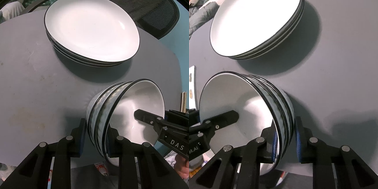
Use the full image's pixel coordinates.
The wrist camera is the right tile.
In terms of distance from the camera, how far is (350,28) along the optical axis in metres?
0.12

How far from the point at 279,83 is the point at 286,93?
0.060 feet

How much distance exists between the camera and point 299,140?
0.08 meters

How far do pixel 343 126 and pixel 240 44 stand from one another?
0.21 metres

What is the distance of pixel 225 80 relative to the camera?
0.315 ft

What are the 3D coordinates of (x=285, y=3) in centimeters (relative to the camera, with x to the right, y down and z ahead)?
(0.2, -14.6, 12.6)

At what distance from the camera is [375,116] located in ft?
0.39

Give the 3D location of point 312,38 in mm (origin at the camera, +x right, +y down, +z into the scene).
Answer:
(43, -84, 141)

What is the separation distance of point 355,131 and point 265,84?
147 mm

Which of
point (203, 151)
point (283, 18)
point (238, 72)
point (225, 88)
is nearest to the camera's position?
point (203, 151)

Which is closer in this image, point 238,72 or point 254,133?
point 254,133

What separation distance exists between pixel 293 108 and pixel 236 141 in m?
0.10

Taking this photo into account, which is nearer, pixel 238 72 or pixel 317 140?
pixel 317 140

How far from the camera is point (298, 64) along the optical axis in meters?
0.15

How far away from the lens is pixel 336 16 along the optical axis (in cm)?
12.3

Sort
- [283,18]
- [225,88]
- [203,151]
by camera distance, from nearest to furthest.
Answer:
[203,151] < [225,88] < [283,18]

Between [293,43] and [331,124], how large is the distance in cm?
13.6

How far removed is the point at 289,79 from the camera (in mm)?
159

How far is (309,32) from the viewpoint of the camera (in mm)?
141

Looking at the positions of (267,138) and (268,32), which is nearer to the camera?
(267,138)

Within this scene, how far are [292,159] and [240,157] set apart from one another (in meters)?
0.14

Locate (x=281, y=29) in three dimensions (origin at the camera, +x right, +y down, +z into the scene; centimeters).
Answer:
(-0.3, -7.3, 10.5)

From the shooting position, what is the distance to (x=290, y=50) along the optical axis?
15.3cm
